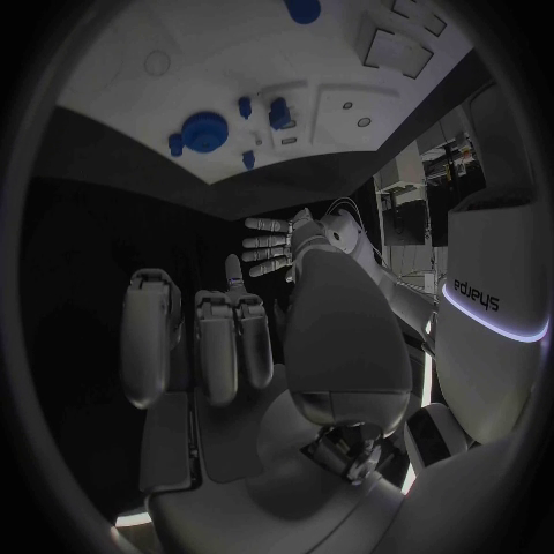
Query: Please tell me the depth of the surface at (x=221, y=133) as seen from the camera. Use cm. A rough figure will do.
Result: 16
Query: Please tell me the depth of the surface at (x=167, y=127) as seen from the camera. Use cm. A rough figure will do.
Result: 13
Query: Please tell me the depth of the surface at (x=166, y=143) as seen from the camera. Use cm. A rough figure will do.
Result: 15
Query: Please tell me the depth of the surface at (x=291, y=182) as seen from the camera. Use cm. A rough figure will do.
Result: 41
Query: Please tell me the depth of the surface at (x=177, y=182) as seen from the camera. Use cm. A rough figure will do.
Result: 26
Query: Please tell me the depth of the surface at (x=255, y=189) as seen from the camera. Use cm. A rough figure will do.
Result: 40
